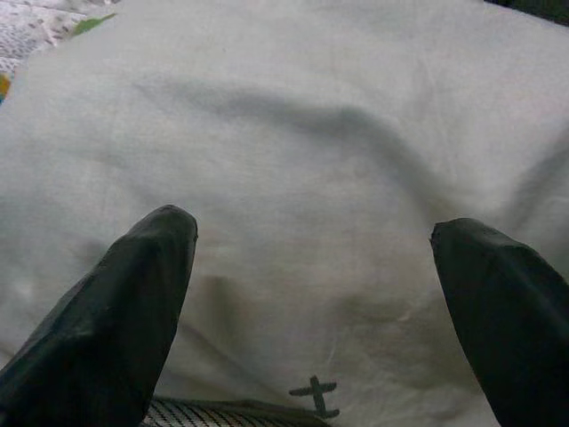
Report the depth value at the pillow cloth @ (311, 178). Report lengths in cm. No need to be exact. roughly 12 centimetres
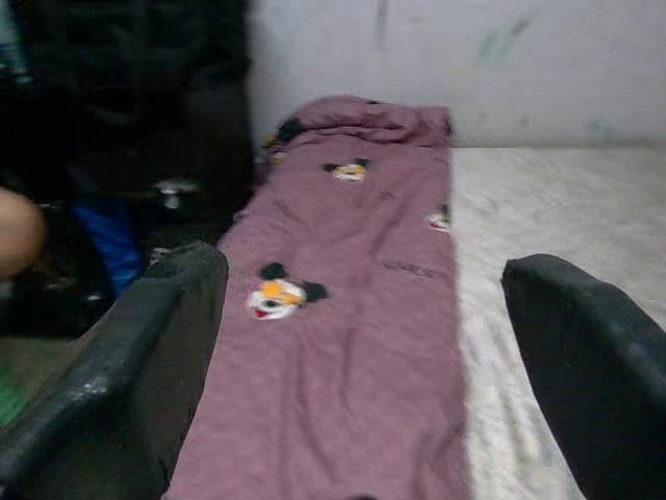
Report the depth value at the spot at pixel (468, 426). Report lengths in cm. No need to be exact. roughly 47 centimetres
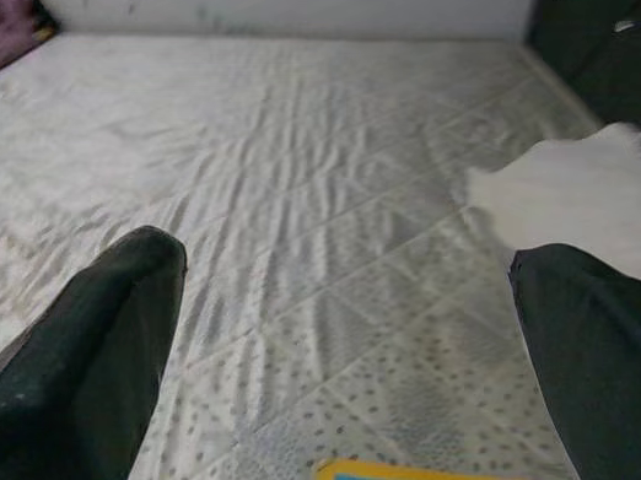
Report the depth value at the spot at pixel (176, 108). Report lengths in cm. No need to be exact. roughly 99 centimetres
